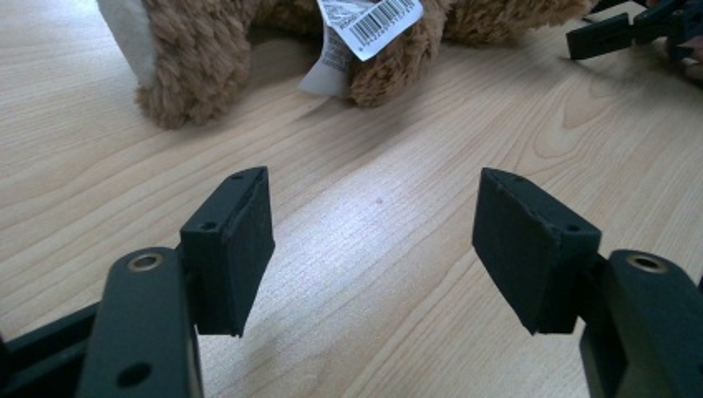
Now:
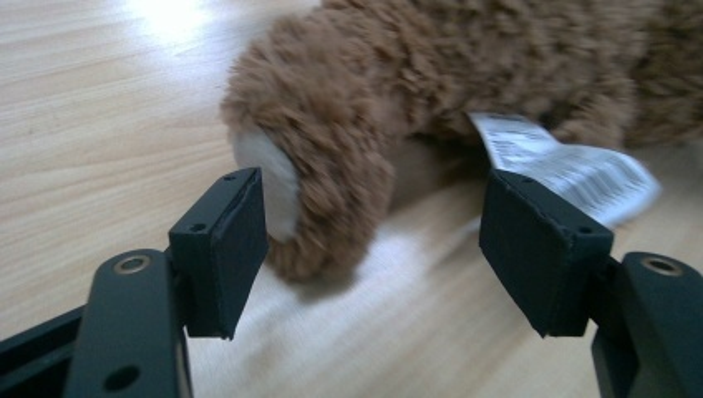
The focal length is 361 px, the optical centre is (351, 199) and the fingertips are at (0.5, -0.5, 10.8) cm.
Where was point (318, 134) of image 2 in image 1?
out of view
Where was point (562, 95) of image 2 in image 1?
out of view
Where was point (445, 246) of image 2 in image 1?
[303, 109]
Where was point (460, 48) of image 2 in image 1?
out of view
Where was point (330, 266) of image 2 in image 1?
[196, 106]
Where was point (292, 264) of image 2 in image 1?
[160, 100]
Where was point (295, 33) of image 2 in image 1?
out of view
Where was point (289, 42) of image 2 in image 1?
out of view
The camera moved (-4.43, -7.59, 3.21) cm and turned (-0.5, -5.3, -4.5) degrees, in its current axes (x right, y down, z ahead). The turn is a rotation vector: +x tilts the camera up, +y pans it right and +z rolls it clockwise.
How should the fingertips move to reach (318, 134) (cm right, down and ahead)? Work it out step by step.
Same point in image 1: out of view, so can't triangulate
Depth by eye ~ 12.8 cm
Right of the camera = (x - centre x) * depth / focal length = (318 - 351) * 12.8 / 361 = -1.2 cm
Down from the camera = (y - centre y) * depth / focal length = (134 - 199) * 12.8 / 361 = -2.3 cm
Offset = (right, down, depth) - fingertips = (-1.2, -2.3, 12.8) - (0.5, -0.5, 10.8) = (-1.7, -1.8, 2.0) cm
If I closed now, would that point be between the fingertips? no
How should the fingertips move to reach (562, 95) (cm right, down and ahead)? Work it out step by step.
Same point in image 1: out of view, so can't triangulate
Depth by eye ~ 17.5 cm
Right of the camera = (x - centre x) * depth / focal length = (562 - 351) * 17.5 / 361 = 10.2 cm
Down from the camera = (y - centre y) * depth / focal length = (95 - 199) * 17.5 / 361 = -5.0 cm
Offset = (right, down, depth) - fingertips = (10.2, -5.0, 17.5) - (0.5, -0.5, 10.8) = (9.7, -4.5, 6.7) cm
If I closed now, would that point be between the fingertips? no
